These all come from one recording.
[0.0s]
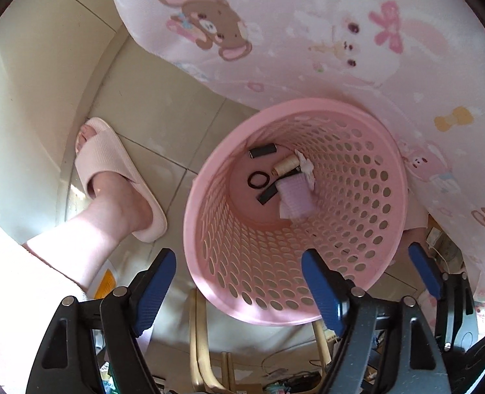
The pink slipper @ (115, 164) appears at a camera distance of 28.8 centimetres.
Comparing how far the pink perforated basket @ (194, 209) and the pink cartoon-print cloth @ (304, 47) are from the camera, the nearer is the pink cartoon-print cloth.
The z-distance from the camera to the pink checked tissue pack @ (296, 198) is 37.5 centimetres.
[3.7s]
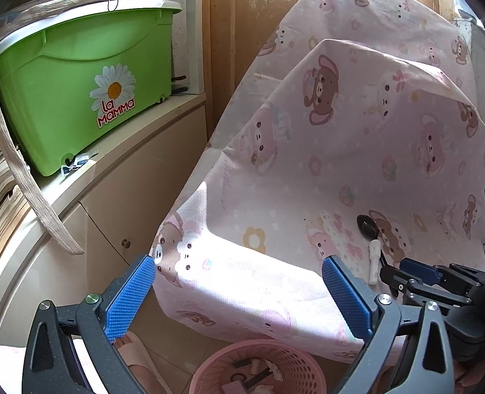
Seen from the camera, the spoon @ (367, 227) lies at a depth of 21.1 centimetres.
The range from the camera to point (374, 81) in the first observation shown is 8.9 centimetres.
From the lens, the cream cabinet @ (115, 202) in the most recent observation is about 34.1 centimetres away.
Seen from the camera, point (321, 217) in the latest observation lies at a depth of 22.8 centimetres.
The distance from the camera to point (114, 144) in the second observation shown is 30.6 centimetres.
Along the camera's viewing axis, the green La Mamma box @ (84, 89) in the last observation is 22.0 centimetres out.
